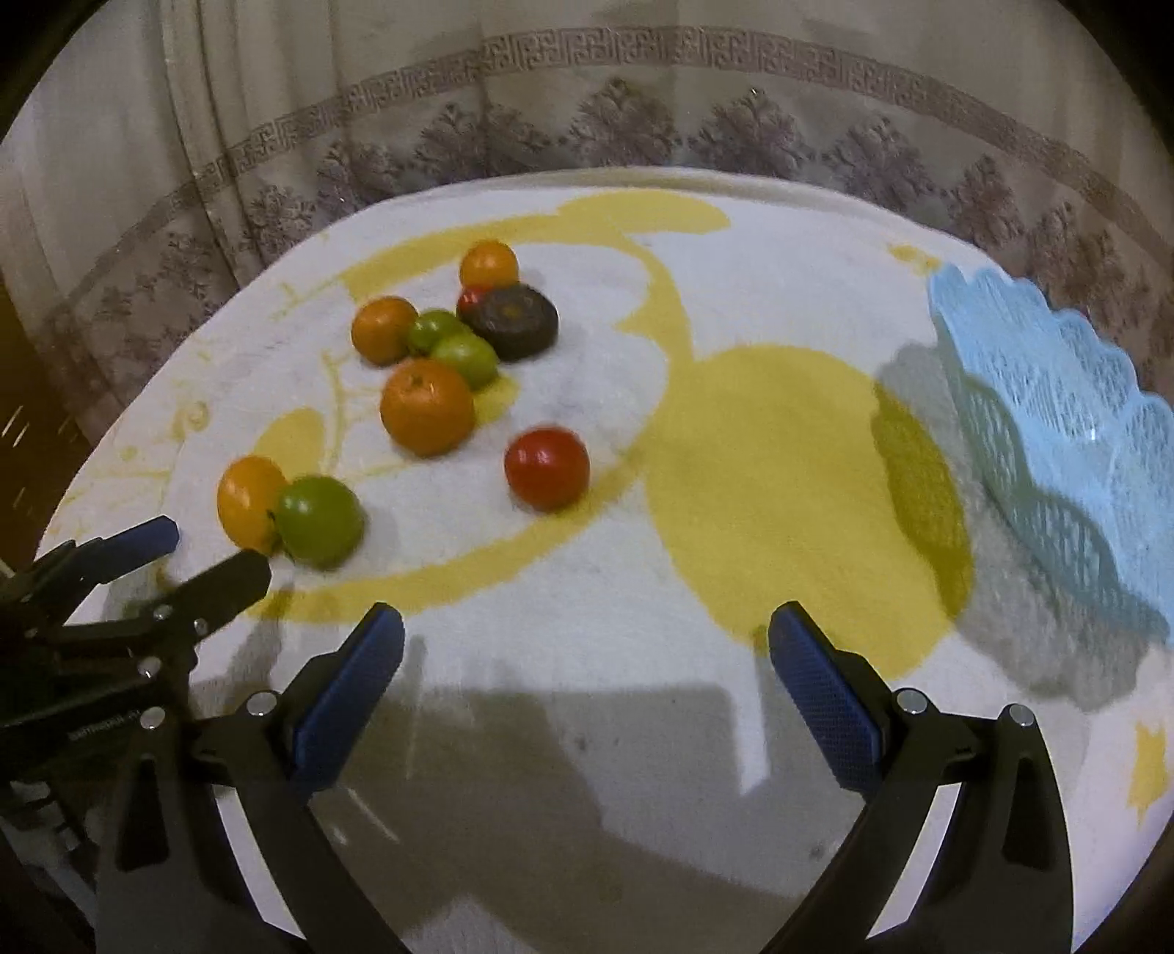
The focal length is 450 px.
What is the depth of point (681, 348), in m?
0.212
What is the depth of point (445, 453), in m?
0.184
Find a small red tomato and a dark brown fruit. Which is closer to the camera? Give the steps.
Small red tomato: at (548, 465), depth ~ 15.0 cm
Dark brown fruit: at (515, 319), depth ~ 20.7 cm
Depths: 15.0 < 20.7
Closer to the camera: small red tomato
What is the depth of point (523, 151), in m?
0.425
